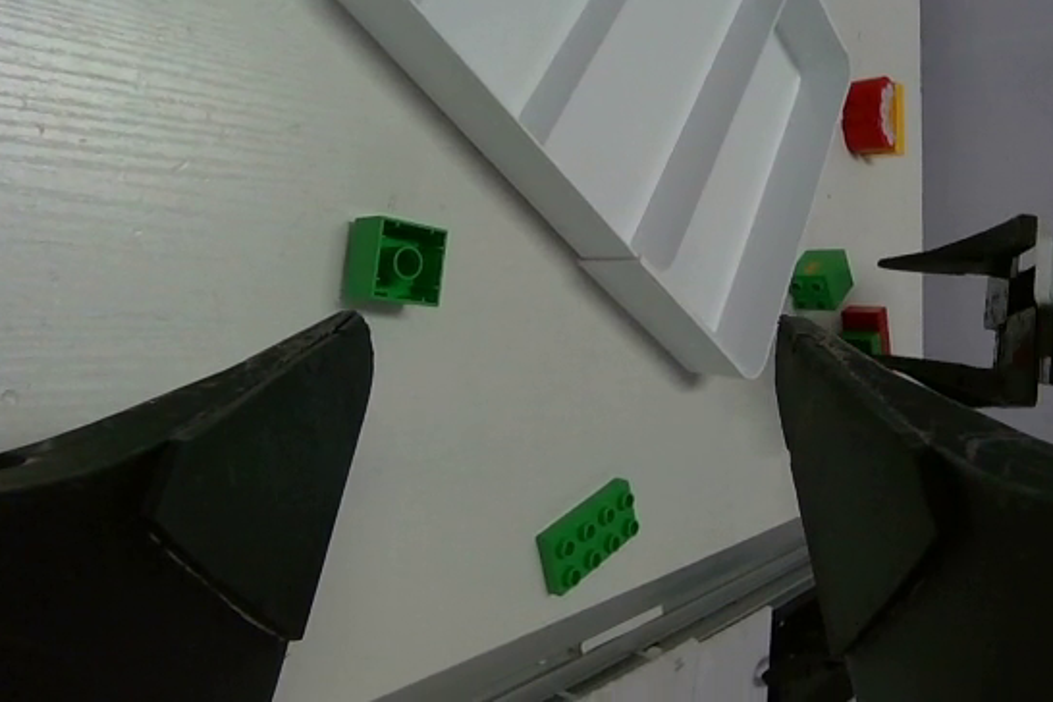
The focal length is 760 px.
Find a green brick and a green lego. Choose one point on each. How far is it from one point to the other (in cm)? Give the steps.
Green brick: pixel (824, 282), depth ≈ 55.5 cm
Green lego: pixel (596, 529), depth ≈ 39.3 cm
Difference in the image plane ≈ 20.6 cm
Depth difference = 55.5 − 39.3 = 16.2 cm
Distance = √(difference in the image plane² + depth difference²) = √(20.6² + 16.2²) = 26.2 cm
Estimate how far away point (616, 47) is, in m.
0.420
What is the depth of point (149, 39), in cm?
24.6
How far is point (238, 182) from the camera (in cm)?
26.7
